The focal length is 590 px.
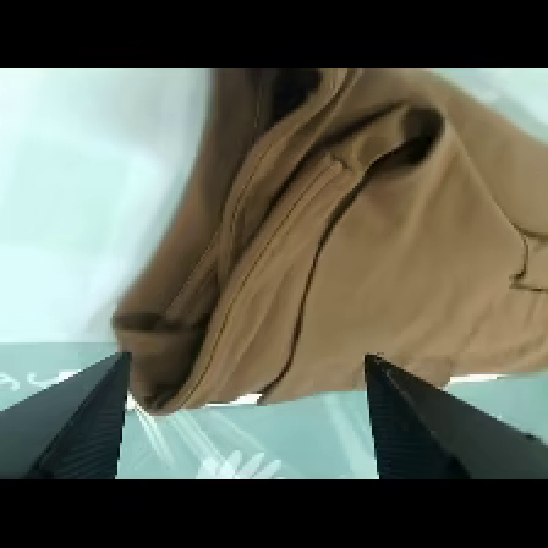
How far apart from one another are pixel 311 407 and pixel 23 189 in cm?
22.3

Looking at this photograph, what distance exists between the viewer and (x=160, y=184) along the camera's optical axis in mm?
231

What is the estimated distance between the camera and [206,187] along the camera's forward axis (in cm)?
24.4

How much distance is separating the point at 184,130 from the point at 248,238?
0.058m

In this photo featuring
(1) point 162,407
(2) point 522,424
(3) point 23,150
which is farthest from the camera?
(2) point 522,424

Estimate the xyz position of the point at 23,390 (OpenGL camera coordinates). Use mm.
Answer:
(-93, -43, -236)

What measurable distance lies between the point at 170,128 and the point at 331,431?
0.240 meters

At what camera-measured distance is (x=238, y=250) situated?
26.1 centimetres

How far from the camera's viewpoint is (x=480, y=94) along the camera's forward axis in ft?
1.057

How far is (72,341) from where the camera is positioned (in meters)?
0.239

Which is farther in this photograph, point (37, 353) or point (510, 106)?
point (510, 106)

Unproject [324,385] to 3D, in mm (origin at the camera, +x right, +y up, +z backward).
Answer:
(40, -60, -345)

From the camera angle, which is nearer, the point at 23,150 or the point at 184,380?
the point at 23,150

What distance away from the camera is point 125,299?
245 millimetres

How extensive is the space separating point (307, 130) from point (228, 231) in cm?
5.5

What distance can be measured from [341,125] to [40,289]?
0.485 ft

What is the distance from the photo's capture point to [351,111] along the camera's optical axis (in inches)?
10.42

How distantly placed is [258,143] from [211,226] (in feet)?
0.133

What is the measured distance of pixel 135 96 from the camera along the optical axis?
8.24 inches

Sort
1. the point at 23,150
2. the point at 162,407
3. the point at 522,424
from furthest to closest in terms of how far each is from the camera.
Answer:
1. the point at 522,424
2. the point at 162,407
3. the point at 23,150

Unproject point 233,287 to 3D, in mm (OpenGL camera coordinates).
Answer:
(-10, -2, -262)

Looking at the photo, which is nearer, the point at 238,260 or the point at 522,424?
the point at 238,260

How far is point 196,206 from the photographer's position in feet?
0.803
